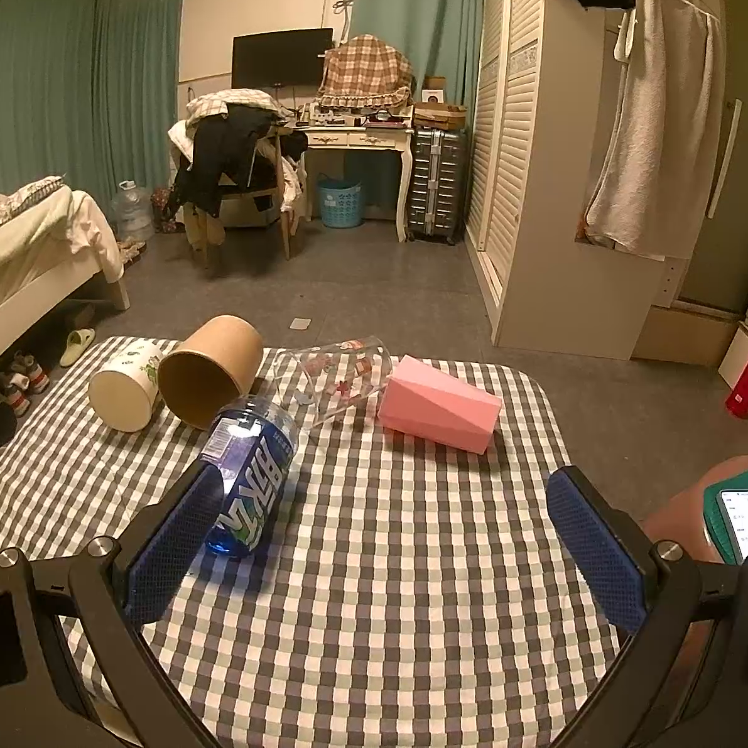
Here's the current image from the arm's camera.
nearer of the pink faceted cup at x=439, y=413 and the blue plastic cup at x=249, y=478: The blue plastic cup.
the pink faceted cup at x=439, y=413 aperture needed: 6.0 cm.
